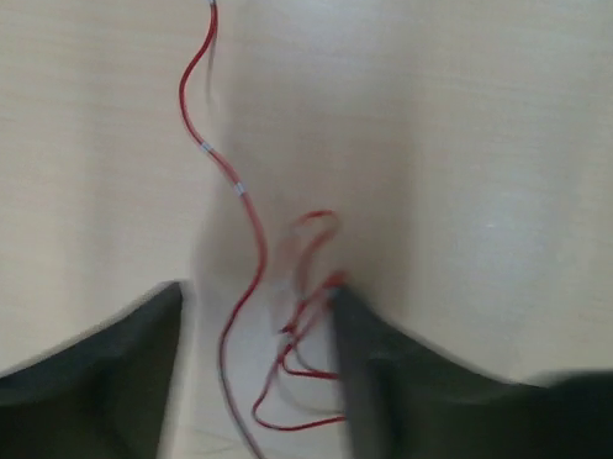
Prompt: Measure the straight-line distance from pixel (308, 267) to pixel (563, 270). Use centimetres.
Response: 7.3 centimetres

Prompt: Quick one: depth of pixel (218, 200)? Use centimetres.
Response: 15.0 centimetres

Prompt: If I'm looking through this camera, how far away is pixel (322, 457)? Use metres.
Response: 0.174 metres

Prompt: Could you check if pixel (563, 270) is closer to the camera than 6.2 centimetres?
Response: No

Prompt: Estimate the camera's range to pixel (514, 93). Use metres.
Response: 0.129 metres

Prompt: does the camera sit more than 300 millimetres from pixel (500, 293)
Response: No

